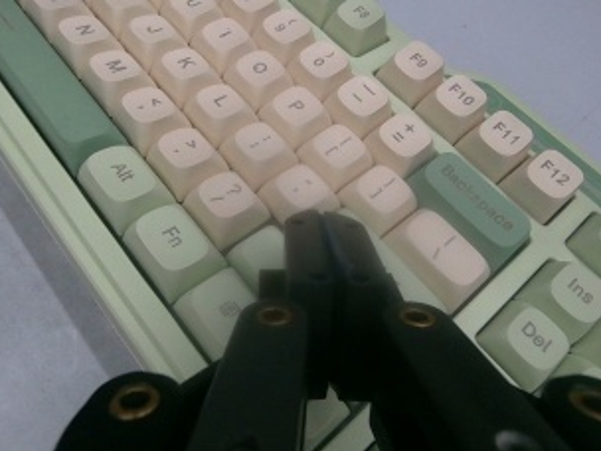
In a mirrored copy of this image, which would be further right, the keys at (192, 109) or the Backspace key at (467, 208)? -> The keys.
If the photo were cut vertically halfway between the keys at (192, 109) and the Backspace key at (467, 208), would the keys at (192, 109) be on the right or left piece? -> Left.
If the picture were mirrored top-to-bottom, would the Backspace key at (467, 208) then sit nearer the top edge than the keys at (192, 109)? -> Yes.
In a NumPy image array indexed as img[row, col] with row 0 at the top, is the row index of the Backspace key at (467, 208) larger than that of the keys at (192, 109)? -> Yes.
